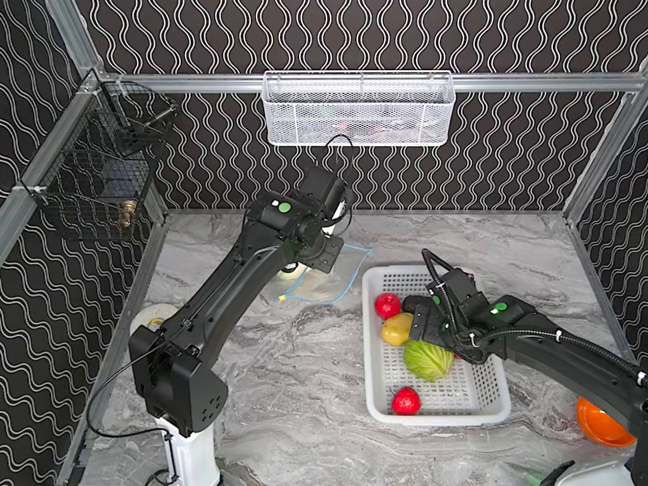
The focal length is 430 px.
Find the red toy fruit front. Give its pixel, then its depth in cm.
(406, 401), 83.1 cm
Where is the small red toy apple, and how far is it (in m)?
(388, 305), 0.971 m
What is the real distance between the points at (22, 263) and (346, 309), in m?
0.637
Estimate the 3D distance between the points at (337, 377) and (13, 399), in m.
0.575
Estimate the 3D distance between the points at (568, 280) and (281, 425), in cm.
77.7
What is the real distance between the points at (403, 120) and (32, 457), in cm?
97.7
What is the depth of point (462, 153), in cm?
112.8
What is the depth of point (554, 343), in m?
0.539
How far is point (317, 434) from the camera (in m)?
0.855
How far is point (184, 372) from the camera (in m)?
0.449
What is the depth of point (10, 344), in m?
0.703
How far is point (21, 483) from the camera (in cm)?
72.5
